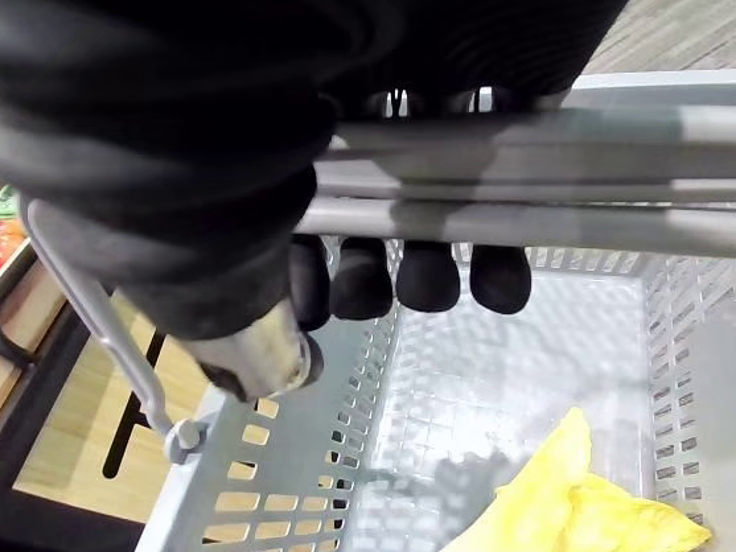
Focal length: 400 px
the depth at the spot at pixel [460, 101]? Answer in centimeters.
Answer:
About 8.4 cm
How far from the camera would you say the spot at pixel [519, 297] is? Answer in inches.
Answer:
About 4.3 in
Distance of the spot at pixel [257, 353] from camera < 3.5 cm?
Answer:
No
